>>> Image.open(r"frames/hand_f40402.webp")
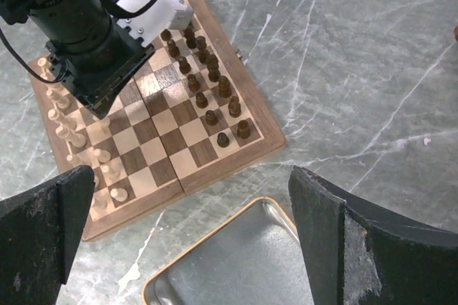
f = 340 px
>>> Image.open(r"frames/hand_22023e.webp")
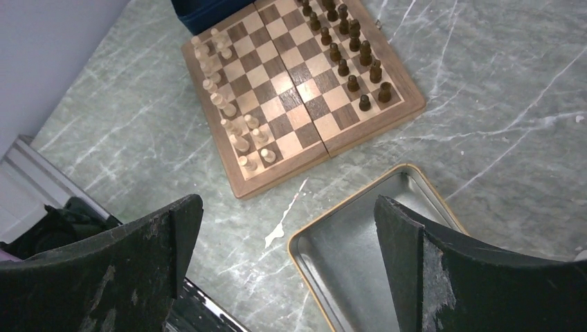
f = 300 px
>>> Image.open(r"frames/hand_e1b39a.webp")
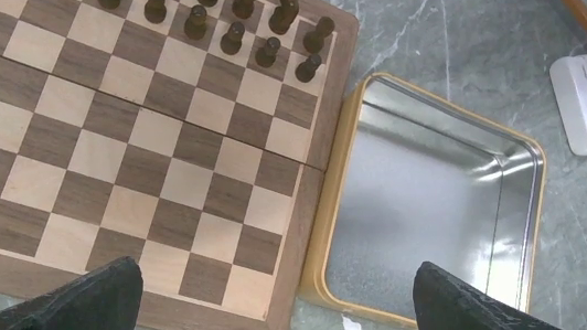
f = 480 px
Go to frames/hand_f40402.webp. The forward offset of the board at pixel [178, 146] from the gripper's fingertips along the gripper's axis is 0.19 m.
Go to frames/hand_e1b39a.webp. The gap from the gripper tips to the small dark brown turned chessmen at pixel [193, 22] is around 0.25 m.
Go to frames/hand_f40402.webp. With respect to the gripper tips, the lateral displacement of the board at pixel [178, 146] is 0.03 m to the left.
